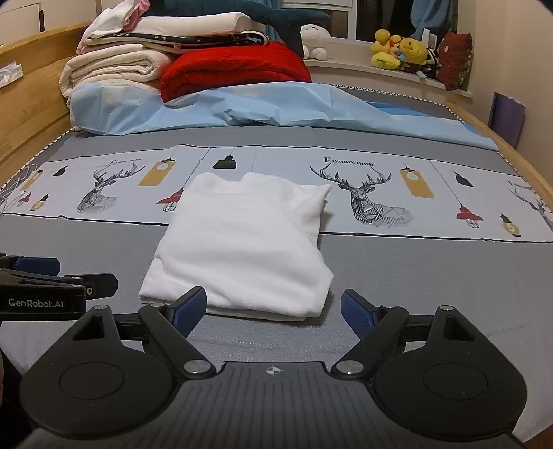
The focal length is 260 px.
For the spot at pixel x=436, y=103 and the spot at pixel x=233, y=156, which is farther from the camera?
It would be the spot at pixel x=436, y=103.
Looking at this photo, what's the depth of the spot at pixel x=437, y=211? Report lengths in inches.
Looks like 17.5 in.
Which lies at the greater depth: the spot at pixel x=237, y=209 or the spot at pixel x=390, y=391?
The spot at pixel x=237, y=209 is further.
Nearer to camera: the spot at pixel x=196, y=356, or the spot at pixel x=409, y=141?
Going with the spot at pixel x=196, y=356.
Can you measure the spot at pixel x=409, y=141 to the spot at pixel x=233, y=156? Report lengths in inches.
About 20.9 in.
I'd like to know the distance between the spot at pixel x=437, y=211 and the spot at pixel x=390, y=391. Report lengths in inches.
approx 19.8 in
